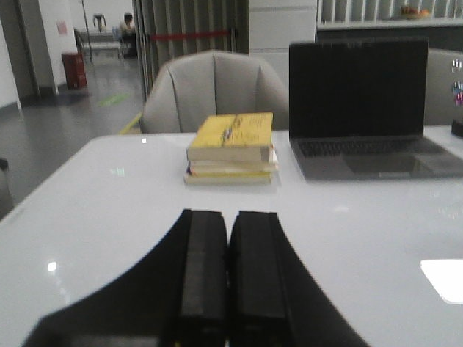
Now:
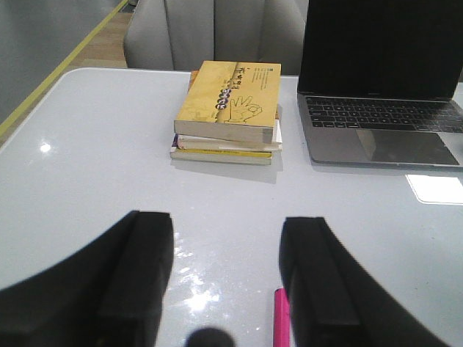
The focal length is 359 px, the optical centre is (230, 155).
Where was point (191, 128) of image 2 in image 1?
[201, 153]
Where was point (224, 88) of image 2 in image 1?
[227, 128]
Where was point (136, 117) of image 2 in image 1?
[153, 161]
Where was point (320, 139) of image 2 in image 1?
[311, 164]
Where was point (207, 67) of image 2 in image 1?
[211, 118]
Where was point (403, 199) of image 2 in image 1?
[387, 197]
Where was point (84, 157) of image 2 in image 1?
[110, 188]
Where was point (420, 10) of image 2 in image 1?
[379, 64]
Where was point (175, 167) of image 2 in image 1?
[189, 189]
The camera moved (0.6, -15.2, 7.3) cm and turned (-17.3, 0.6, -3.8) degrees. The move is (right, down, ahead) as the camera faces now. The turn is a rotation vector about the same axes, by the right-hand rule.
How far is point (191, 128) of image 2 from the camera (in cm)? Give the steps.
In image 1: (201, 153)
Lens distortion: small
Corrected for the turn = (201, 153) rotated by (17.3, -0.6, 3.8) degrees = (200, 39)
Shift in y = 39 - 128 = -89 px
Pixels from centre = 39 - 155 = -116 px
Depth = (focal length * move down - pixels from centre * move ahead) / shift = (359 * (-15.2) - (-116) * 7.3) / (-89) = (-5456.8 - (-846.8)) / (-89) = -4610 / (-89) = 51.8 cm
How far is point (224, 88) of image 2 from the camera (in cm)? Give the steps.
In image 1: (227, 128)
Lens distortion: small
Corrected for the turn = (227, 128) rotated by (17.3, -0.6, 3.8) degrees = (229, 13)
Shift in y = 13 - 88 = -75 px
Pixels from centre = 13 - 155 = -142 px
Depth = (focal length * move down - pixels from centre * move ahead) / shift = (359 * (-15.2) - (-142) * 7.3) / (-75) = (-5456.8 - (-1036.6)) / (-75) = -4420.2 / (-75) = 58.9 cm
